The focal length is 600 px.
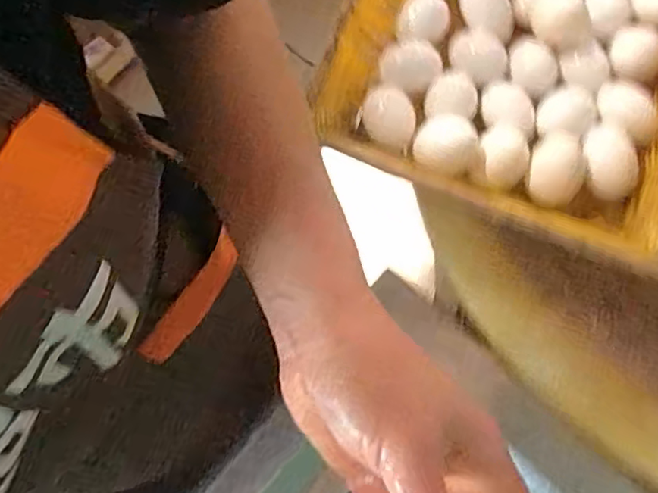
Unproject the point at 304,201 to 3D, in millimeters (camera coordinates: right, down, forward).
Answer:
(-9, -21, 267)

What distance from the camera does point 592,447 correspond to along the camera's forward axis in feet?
1.42

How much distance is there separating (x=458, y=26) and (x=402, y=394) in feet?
1.17

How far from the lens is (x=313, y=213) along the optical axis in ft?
0.87

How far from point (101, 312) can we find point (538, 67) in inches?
14.54

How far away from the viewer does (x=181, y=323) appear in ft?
1.34

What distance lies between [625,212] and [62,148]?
390 mm

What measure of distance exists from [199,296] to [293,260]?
0.558 ft

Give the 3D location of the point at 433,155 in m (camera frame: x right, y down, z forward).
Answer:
(0.081, -0.071, 0.448)

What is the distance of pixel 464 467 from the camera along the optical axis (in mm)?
244

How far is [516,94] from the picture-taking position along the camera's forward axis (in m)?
0.45

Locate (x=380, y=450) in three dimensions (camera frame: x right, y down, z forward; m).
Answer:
(0.021, 0.071, 0.231)

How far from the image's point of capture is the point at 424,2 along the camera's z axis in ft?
1.57

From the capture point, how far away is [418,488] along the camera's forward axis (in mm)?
223

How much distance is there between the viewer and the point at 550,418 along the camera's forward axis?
0.44 metres

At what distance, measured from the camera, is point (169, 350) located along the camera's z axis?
408mm
